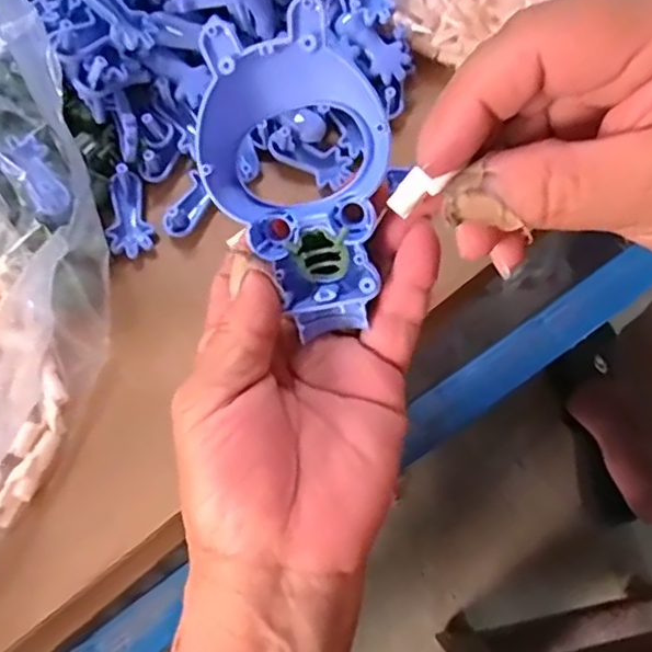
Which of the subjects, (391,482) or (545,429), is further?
(545,429)

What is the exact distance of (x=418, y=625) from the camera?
25.48 inches

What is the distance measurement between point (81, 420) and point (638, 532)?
60.8 centimetres

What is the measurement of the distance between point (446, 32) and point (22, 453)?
0.261 m

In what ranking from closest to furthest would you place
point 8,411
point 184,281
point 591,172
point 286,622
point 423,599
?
1. point 591,172
2. point 286,622
3. point 8,411
4. point 184,281
5. point 423,599

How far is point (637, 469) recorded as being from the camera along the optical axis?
602mm

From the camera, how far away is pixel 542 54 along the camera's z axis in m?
0.149

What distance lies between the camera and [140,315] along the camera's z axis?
10.70 inches

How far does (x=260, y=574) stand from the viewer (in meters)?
0.192

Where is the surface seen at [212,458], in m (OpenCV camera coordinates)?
(-0.034, 0.039, 0.192)

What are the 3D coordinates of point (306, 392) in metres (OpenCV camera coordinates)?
(-0.007, 0.023, 0.224)

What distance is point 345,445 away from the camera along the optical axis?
20.7cm

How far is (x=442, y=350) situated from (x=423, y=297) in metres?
0.163

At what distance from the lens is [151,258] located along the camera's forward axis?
0.920ft

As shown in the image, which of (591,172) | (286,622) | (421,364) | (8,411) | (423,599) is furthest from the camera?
(423,599)

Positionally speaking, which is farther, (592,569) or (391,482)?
(592,569)

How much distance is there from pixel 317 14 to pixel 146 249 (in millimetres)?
132

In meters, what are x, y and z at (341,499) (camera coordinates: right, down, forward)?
(0.005, 0.053, 0.200)

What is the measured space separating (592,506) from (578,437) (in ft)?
0.238

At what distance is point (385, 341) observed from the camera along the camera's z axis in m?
0.217

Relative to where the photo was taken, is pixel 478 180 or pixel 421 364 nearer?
pixel 478 180

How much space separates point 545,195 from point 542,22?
0.135ft

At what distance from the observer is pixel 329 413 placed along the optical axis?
0.213 metres
